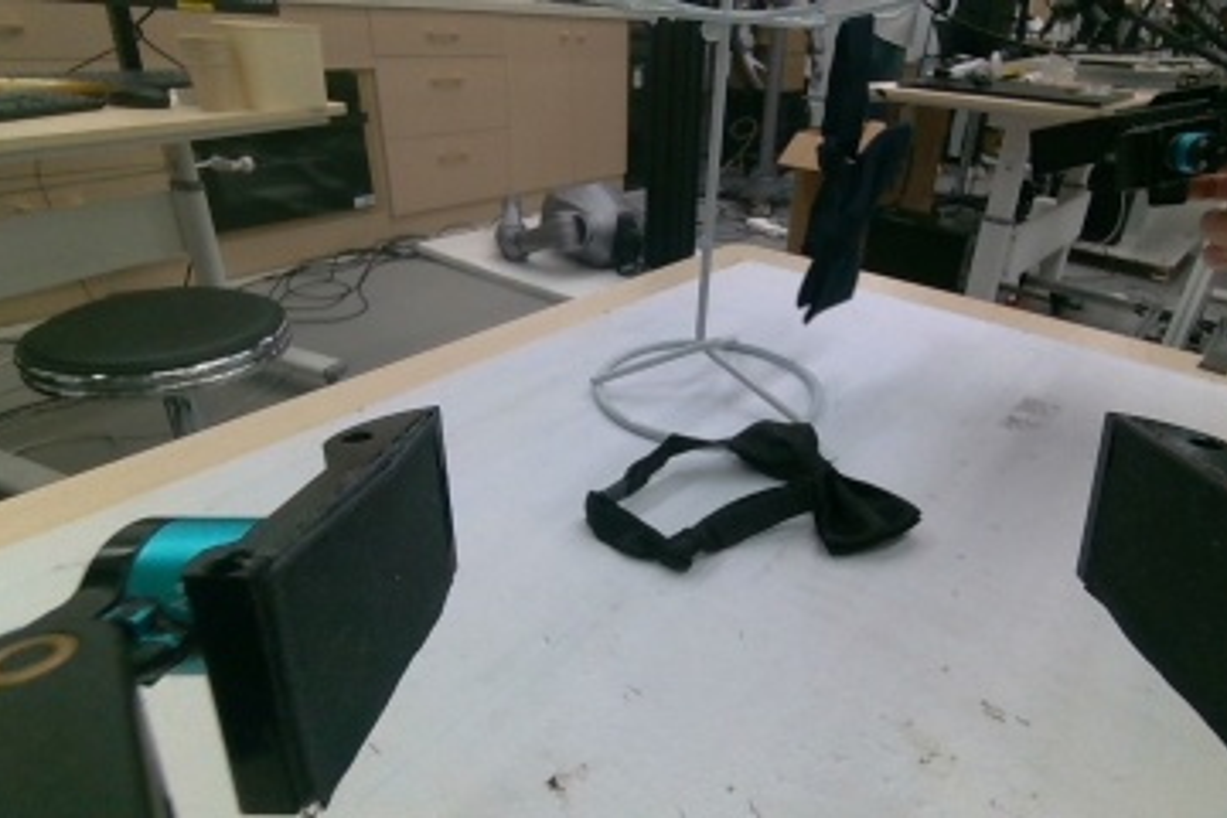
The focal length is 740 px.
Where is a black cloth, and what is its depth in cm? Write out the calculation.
Position in the image: (864, 516)
Opposite edges: (587, 510), (865, 483)
Apparent span = √((865 − 587)² + (510 − 483)²) = 279 px
Real span ≈ 12.9 cm
Distance from the camera = focal length × real span / apparent span = 740 × 12.9 / 279 = 34.2 cm
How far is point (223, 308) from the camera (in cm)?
110.0
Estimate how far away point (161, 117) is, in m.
1.236
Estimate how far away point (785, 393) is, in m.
0.454
